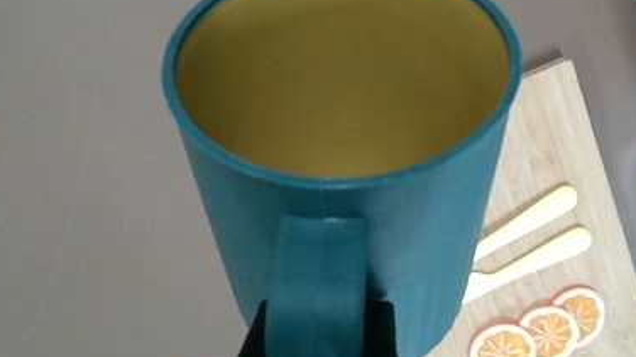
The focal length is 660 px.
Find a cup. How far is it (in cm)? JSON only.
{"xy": [339, 85], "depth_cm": 21.1}
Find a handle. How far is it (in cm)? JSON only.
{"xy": [320, 258], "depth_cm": 13.2}
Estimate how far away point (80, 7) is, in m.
0.481
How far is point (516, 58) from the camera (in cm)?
15.6
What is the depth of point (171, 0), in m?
0.493
